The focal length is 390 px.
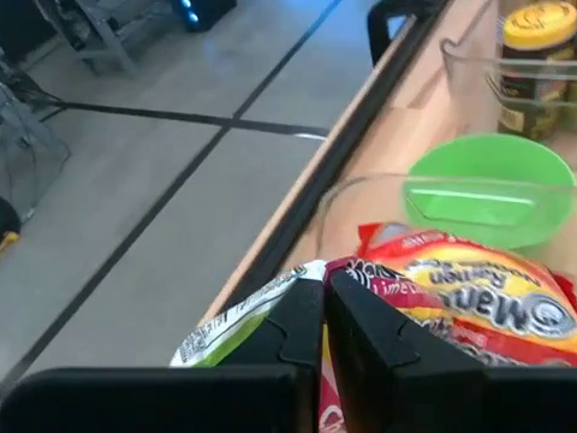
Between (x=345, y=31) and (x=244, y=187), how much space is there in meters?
1.44

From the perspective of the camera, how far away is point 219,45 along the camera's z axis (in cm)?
313.9

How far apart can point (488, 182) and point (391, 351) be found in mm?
287

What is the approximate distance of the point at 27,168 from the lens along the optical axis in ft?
8.95

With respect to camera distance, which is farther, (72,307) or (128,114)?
(128,114)

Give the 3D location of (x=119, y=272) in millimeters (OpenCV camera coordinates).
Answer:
(-769, 255, 1773)

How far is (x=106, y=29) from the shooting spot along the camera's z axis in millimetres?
3008

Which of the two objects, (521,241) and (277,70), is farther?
(277,70)

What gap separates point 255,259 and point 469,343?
21.5 centimetres

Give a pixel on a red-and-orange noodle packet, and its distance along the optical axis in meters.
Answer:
(470, 302), 0.190 meters

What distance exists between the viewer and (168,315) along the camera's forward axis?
59.90 inches

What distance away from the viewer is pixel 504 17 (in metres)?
0.35

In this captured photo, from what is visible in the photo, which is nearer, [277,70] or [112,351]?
[112,351]

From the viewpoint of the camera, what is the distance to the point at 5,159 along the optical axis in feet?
8.95

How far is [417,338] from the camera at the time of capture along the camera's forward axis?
2.62 inches

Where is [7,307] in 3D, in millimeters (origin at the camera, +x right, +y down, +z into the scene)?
(-1366, 442, 1884)

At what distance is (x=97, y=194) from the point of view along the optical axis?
227.6cm

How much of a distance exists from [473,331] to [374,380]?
0.15 meters

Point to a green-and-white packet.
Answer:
[227, 340]
